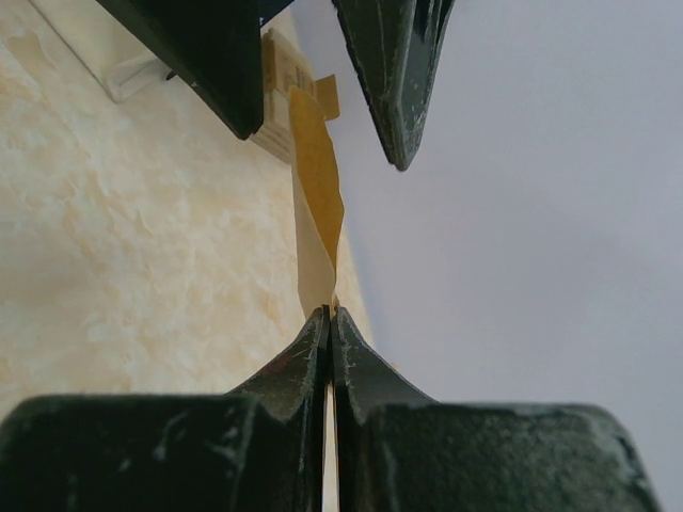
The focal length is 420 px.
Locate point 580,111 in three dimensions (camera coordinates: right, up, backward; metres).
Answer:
(0.323, 0.200, -0.559)

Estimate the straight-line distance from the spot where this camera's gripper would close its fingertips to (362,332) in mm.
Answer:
550

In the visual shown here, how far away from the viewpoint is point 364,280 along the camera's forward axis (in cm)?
72.8

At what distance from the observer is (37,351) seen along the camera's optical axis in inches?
10.76

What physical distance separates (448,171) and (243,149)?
0.314 m

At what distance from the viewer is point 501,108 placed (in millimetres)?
604

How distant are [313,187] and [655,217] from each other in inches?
22.39

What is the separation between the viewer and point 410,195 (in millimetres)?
678

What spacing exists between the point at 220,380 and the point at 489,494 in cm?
40.7

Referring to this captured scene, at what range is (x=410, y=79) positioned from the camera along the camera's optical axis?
0.354ft

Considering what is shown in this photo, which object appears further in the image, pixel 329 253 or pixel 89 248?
pixel 89 248

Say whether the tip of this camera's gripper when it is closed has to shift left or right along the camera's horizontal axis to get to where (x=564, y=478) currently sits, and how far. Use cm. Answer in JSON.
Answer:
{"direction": "right", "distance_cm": 2.0}

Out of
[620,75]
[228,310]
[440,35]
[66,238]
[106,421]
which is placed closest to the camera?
[106,421]

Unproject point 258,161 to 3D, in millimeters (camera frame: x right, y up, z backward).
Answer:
(-107, 127, -543)

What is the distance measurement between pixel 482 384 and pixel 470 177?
322 millimetres

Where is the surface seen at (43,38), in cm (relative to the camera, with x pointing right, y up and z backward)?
(-23.4, 17.3, -32.5)

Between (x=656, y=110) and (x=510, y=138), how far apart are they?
0.173 meters

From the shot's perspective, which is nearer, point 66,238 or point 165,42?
point 165,42

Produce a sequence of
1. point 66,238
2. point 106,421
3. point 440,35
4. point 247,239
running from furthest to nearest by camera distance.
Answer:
point 247,239, point 66,238, point 440,35, point 106,421

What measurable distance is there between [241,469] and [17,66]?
39.0 centimetres

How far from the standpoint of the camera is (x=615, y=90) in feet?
1.769

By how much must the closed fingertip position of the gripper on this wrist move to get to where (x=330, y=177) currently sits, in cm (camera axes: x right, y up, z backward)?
(0.0, 4.9, 0.1)

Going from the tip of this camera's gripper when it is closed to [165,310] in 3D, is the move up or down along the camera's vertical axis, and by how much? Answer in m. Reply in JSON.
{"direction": "down", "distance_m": 0.025}

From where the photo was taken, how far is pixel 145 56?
0.350 meters

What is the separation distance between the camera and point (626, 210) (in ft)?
1.789

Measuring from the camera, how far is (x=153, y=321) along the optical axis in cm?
35.4

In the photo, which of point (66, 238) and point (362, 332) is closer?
point (66, 238)
